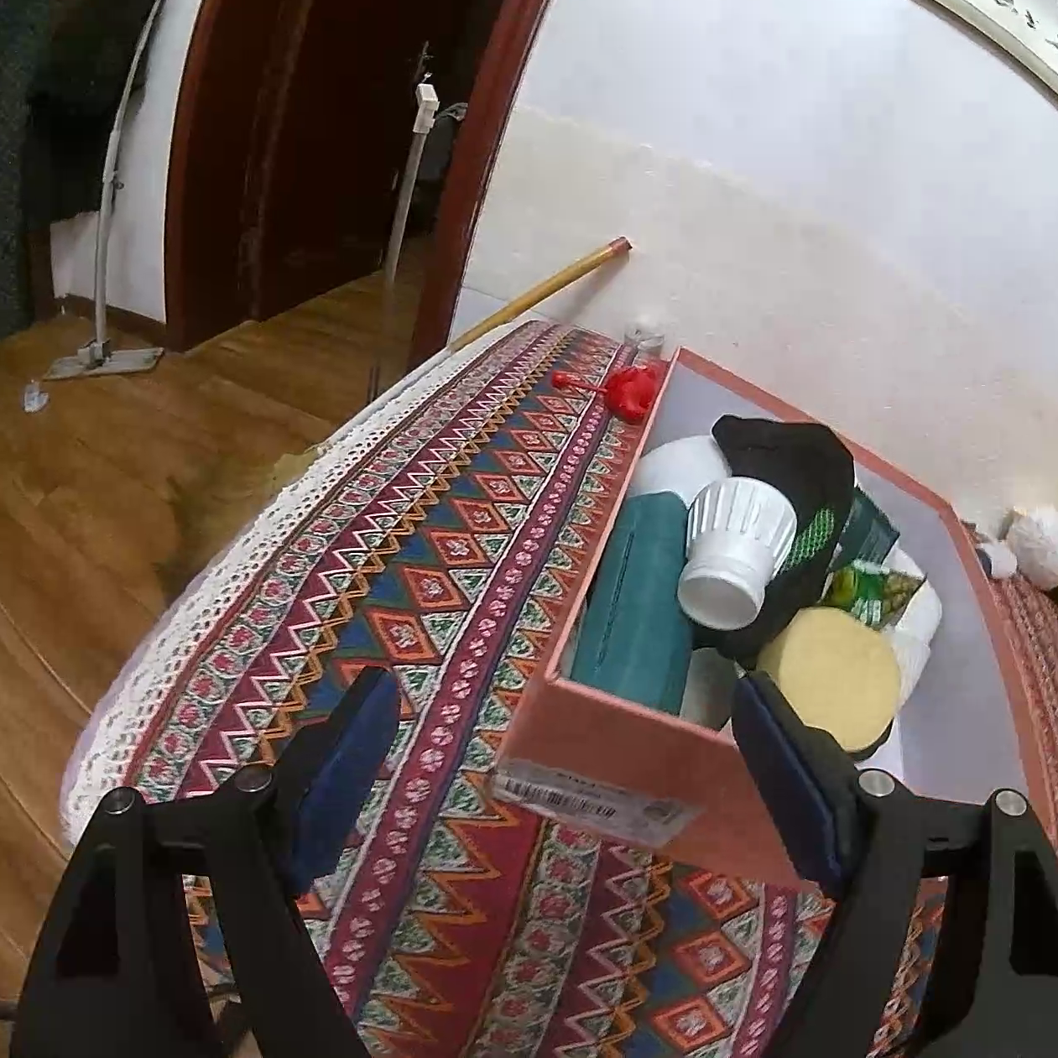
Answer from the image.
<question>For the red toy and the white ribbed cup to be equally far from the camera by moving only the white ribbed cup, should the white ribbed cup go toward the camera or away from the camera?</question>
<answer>away from the camera</answer>
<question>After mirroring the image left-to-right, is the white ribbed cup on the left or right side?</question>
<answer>left</answer>
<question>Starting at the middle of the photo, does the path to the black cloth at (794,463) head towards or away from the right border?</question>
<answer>towards</answer>
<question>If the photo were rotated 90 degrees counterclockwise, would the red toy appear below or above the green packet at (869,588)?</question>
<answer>below</answer>
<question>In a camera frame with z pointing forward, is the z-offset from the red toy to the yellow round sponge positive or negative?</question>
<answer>negative</answer>
